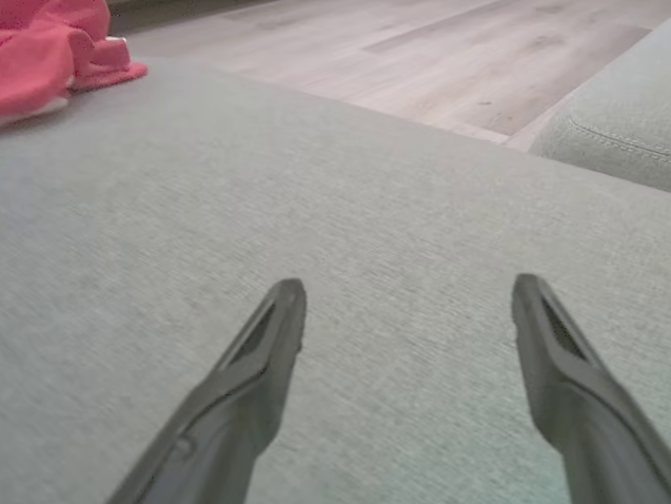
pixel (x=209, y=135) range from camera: 33 centimeters.
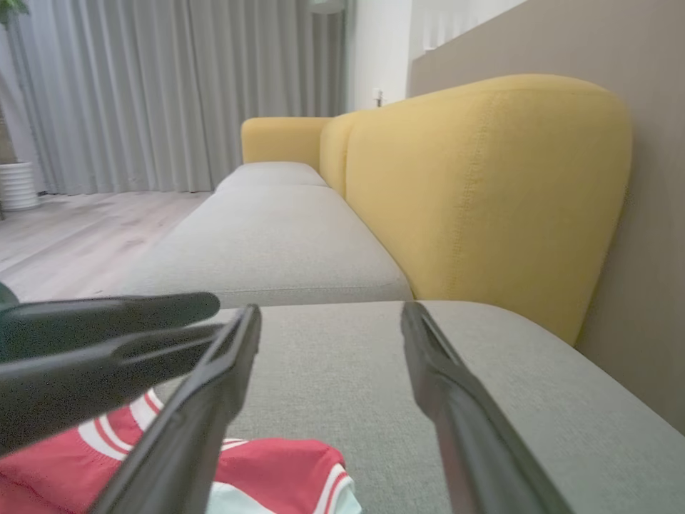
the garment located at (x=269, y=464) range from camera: 18 centimeters.
